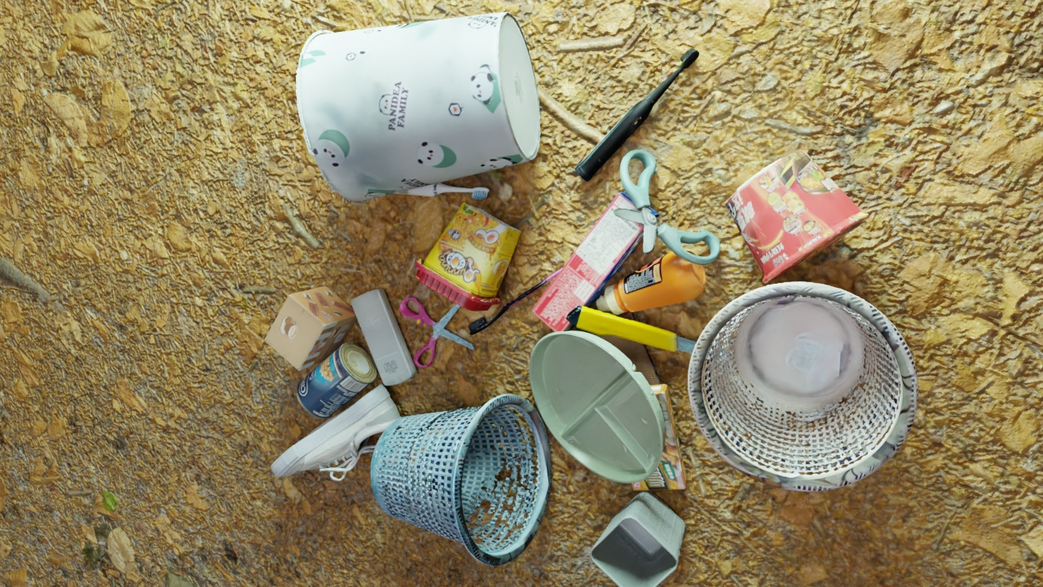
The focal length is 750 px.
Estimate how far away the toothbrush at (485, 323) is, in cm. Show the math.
Edges: (468, 327), (559, 271)
Real size across the line of sight ≈ 15.4 cm
Size in the image = sqrt((559 - 468)^2 + (327 - 271)^2) = 107 px
Depth = focal length * real size / size in the image = 750 * 15.4 / 107 = 107.9 cm
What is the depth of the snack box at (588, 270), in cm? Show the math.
Edges: (635, 207), (546, 325)
Real size across the line of sight ≈ 19.8 cm
Size in the image = sqrt((635 - 546)^2 + (325 - 207)^2) = 148 px
Depth = focal length * real size / size in the image = 750 * 19.8 / 148 = 100.3 cm
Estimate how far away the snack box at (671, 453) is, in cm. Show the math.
Edges: (657, 383), (660, 489)
Real size across the line of sight ≈ 14.4 cm
Size in the image = sqrt((660 - 657)^2 + (489 - 383)^2) = 106 px
Depth = focal length * real size / size in the image = 750 * 14.4 / 106 = 101.9 cm
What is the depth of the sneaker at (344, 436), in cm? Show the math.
Edges: (275, 475), (390, 395)
Real size across the line of sight ≈ 22.4 cm
Size in the image = sqrt((390 - 275)^2 + (475 - 395)^2) = 140 px
Depth = focal length * real size / size in the image = 750 * 22.4 / 140 = 120.0 cm
